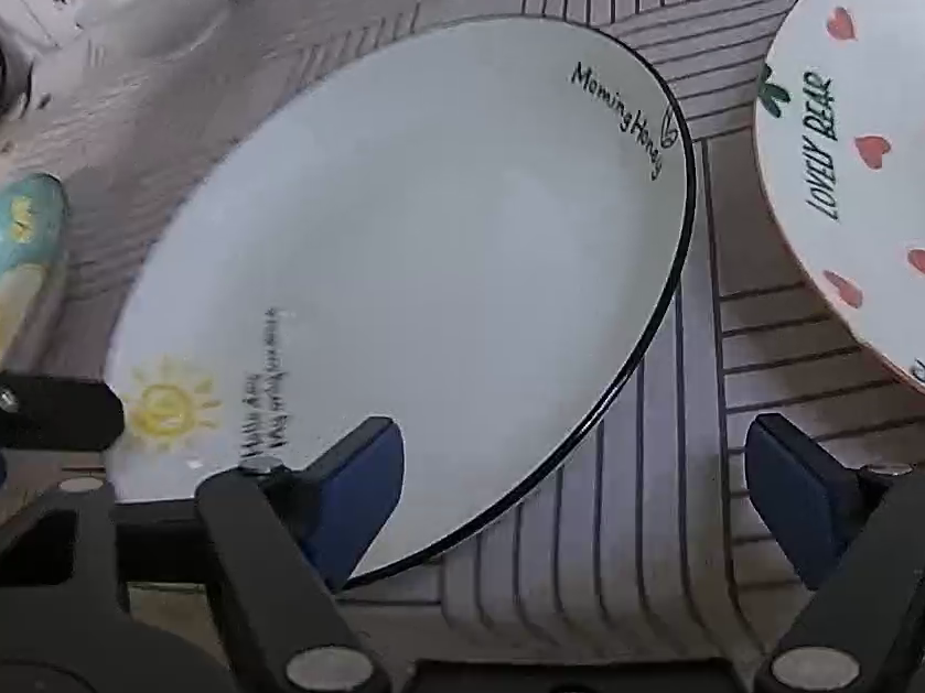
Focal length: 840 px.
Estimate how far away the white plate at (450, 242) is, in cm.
24.1
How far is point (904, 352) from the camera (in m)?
0.15
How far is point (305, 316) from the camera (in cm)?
25.0
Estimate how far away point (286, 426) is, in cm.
22.4
